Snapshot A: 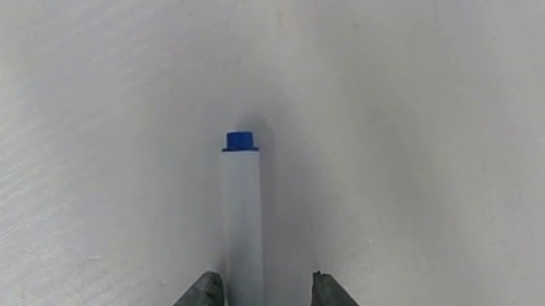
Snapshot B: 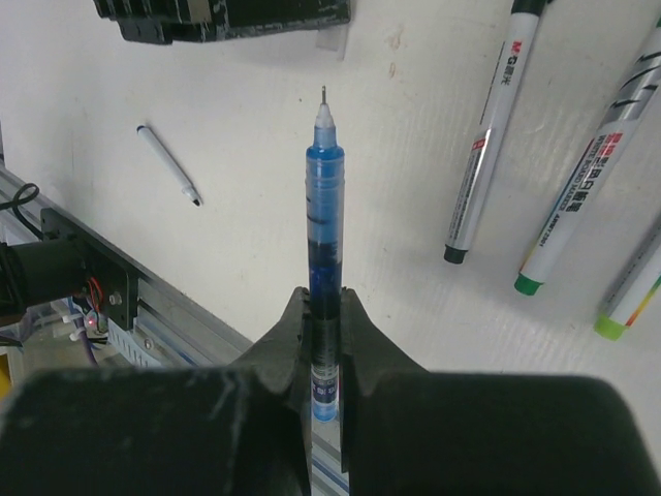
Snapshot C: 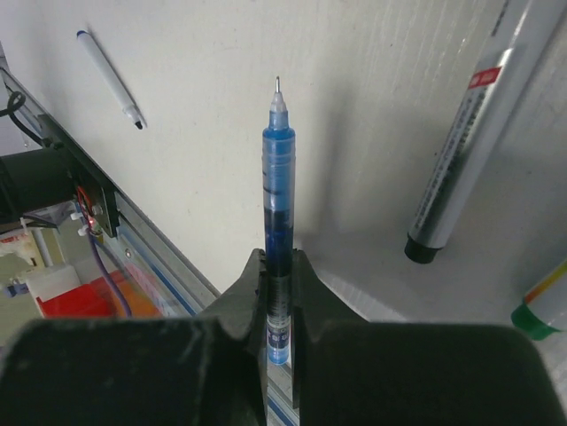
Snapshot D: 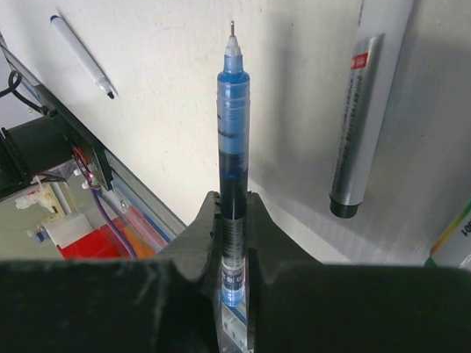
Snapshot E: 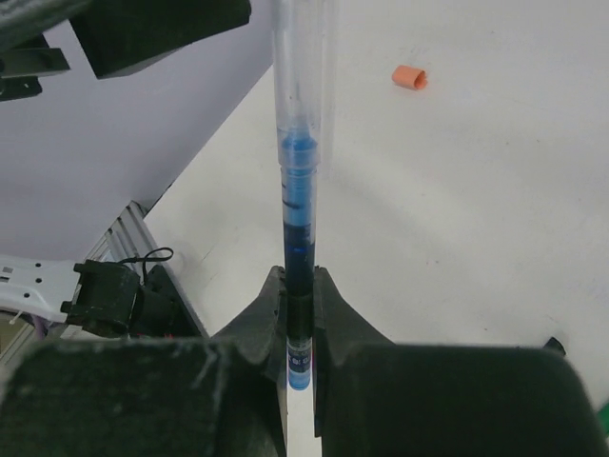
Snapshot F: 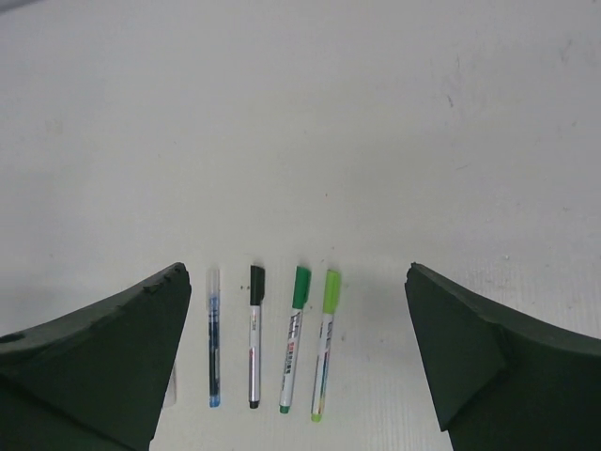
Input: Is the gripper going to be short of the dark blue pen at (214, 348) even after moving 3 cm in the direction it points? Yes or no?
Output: yes
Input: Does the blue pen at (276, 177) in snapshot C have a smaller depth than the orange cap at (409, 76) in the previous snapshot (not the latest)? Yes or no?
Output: yes
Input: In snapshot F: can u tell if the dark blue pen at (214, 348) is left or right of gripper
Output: left
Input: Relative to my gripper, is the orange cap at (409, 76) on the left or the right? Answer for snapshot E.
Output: right
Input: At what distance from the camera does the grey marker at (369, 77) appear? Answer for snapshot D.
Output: 7.9 cm
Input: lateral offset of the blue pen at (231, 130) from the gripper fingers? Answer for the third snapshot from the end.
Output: 0.1 cm left
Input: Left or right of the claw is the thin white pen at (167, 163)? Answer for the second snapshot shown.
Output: left
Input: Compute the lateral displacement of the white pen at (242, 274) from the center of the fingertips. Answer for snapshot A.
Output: 0.7 cm left
